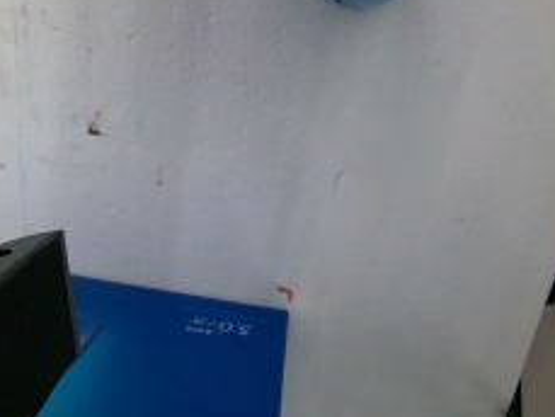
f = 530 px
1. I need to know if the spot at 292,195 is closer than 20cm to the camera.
No
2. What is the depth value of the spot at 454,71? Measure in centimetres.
About 25.9cm
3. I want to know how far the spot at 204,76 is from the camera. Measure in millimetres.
About 267mm
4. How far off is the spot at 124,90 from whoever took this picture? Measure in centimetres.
About 27.2cm
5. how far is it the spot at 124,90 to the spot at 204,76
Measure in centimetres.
About 4.2cm
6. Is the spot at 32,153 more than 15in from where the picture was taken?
No
